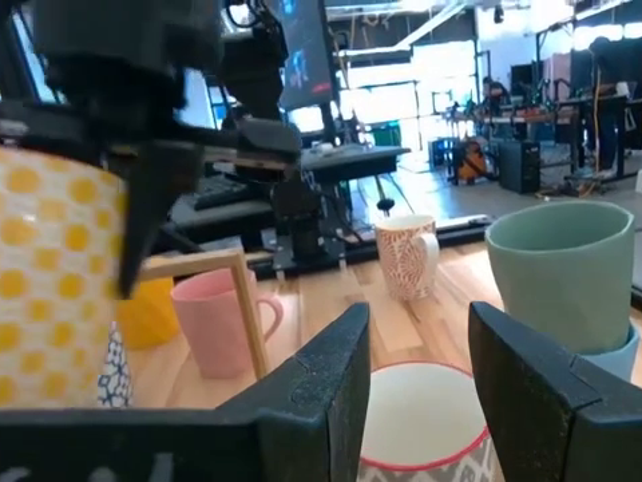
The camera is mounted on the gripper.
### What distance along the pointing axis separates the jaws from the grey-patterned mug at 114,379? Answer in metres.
about 0.235 m

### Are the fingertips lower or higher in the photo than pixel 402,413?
higher

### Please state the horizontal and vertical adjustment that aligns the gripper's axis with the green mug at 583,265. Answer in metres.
right 0.101 m, down 0.041 m

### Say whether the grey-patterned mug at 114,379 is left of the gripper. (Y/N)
Y

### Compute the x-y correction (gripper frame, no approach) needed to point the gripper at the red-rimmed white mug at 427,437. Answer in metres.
right 0.010 m, down 0.101 m

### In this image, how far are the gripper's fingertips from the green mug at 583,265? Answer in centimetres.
about 16.8 cm

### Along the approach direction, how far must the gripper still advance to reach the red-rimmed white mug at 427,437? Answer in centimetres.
about 6.3 cm

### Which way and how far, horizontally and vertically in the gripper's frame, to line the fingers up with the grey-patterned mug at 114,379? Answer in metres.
left 0.262 m, down 0.203 m

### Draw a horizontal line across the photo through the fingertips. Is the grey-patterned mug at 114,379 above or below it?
below

